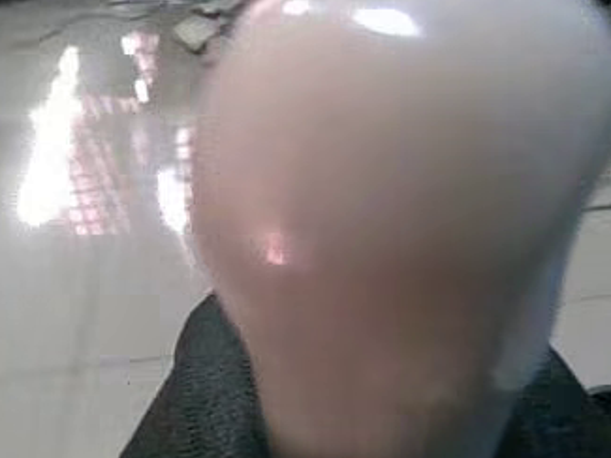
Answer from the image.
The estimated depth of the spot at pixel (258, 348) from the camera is two inches.
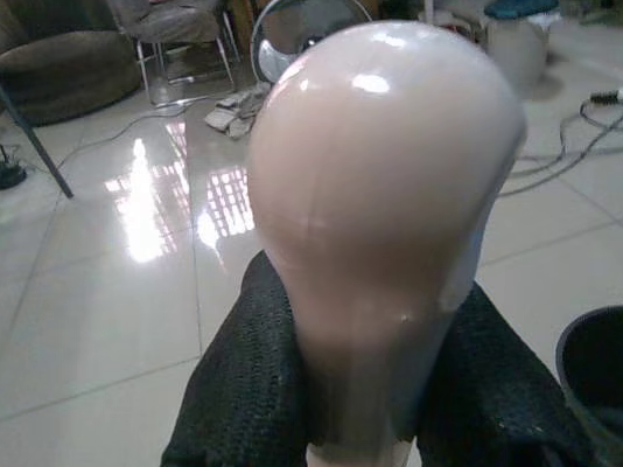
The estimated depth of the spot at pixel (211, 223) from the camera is fifty-five inches.
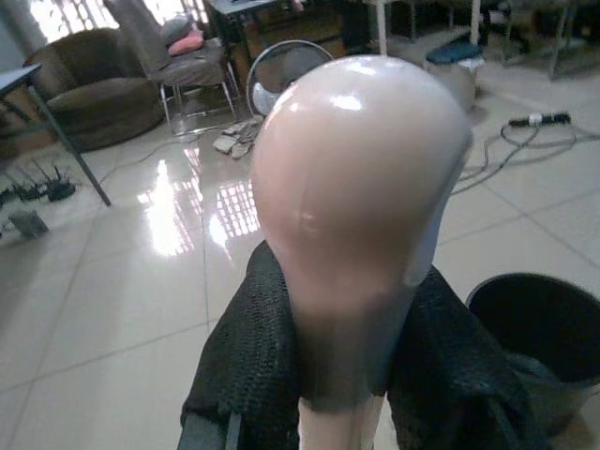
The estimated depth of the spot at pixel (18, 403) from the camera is forty inches.
